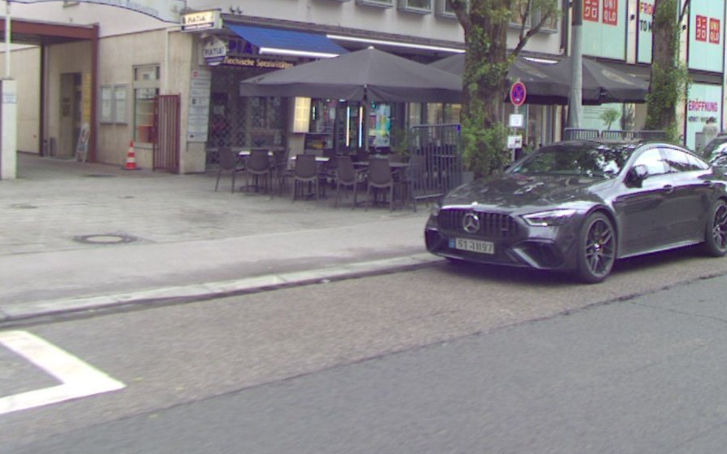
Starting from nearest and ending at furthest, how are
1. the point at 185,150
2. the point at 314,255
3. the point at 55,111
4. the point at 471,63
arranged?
the point at 314,255
the point at 471,63
the point at 185,150
the point at 55,111

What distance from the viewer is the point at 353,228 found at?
11.2 meters

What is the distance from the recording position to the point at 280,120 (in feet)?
70.1

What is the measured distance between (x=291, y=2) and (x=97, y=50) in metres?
6.05

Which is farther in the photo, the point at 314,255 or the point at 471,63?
the point at 471,63

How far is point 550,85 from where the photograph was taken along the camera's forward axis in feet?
59.5

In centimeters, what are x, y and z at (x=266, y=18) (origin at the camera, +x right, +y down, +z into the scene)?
(-228, -471, 1852)

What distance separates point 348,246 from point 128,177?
9.27 meters

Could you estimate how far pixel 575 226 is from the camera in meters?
8.18

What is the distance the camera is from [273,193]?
50.4 ft

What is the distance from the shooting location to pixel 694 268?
9313mm

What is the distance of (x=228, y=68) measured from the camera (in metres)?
20.6

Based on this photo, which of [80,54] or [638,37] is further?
[638,37]

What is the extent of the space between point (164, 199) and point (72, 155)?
11.2m

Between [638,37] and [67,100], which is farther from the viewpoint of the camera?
[638,37]

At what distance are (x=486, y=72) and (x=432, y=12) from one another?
1001cm

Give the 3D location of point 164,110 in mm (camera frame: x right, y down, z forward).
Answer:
(-4979, -2792, 19745)

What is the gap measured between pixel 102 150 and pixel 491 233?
16823 millimetres

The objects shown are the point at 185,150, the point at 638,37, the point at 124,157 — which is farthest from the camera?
the point at 638,37

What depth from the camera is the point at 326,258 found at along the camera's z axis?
909 cm

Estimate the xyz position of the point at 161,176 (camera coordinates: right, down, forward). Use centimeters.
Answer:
(-471, -113, 1854)

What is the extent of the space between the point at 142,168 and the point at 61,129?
627 centimetres

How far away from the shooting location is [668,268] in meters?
9.30
